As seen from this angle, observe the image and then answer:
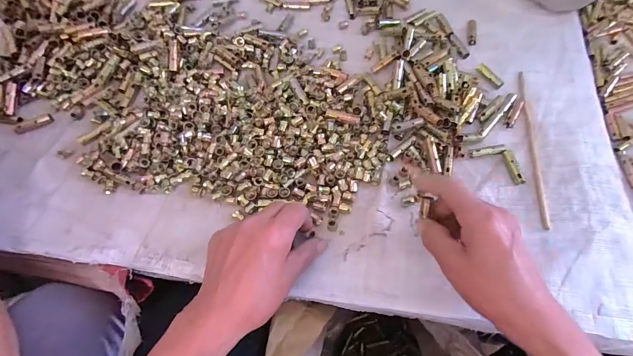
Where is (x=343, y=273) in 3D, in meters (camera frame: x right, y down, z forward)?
(0.028, 0.095, 0.328)

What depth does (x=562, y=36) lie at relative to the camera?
1.488 ft

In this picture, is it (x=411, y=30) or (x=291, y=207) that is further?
(x=411, y=30)

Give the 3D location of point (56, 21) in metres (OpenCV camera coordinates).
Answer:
(-0.367, -0.223, 0.494)

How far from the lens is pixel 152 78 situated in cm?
44.4

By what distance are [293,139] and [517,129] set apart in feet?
0.88

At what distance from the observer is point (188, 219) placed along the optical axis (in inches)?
14.64

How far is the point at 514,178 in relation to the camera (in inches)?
14.23

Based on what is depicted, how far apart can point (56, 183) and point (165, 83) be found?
0.17 m

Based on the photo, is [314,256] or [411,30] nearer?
[314,256]

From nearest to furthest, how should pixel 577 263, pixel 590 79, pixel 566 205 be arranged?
pixel 577 263, pixel 566 205, pixel 590 79

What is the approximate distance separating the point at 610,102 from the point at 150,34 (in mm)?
613

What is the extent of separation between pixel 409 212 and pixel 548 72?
0.28 metres

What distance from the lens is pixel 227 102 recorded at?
421 mm

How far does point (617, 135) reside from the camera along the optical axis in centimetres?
38.3

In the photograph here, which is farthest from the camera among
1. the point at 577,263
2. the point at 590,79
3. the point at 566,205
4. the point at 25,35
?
the point at 25,35

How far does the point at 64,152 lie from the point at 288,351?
0.34 m

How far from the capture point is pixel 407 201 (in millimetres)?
349

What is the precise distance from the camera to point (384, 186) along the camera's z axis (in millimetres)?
366

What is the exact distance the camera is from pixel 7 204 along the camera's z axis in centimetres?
38.6

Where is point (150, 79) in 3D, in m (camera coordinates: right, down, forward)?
(-0.215, -0.129, 0.445)

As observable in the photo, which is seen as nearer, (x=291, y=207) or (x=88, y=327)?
(x=291, y=207)
